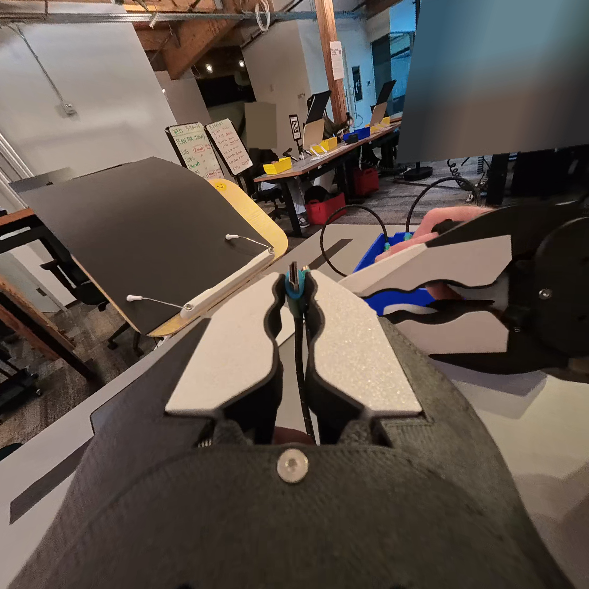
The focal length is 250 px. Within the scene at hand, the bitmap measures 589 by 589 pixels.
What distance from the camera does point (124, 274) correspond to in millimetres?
404

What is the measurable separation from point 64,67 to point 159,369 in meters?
5.114

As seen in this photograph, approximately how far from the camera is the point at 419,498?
44 mm

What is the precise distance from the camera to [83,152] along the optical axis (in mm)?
3405

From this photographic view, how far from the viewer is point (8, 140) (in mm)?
2936

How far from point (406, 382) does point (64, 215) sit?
59.7 cm

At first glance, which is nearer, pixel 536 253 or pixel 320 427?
pixel 536 253

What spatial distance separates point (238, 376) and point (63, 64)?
16.842 ft

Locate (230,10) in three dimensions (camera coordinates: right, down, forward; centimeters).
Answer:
(-110.2, -490.8, 427.7)

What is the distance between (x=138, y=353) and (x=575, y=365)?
217.0 cm

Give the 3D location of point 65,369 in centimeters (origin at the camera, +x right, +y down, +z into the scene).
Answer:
(-184.8, 60.8, 199.5)

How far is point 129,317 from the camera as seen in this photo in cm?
38.0

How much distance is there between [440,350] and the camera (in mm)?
143

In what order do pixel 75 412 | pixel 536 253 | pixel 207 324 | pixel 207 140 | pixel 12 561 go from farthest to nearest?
1. pixel 207 140
2. pixel 75 412
3. pixel 12 561
4. pixel 536 253
5. pixel 207 324

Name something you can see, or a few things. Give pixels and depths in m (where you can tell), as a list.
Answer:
- black braided cable (301, 366)
- hdmi plug (292, 275): 0.127 m
- blue bin (373, 258)

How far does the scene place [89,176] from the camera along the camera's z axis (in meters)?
0.536

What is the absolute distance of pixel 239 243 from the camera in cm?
49.8

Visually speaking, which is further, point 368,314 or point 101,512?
point 368,314
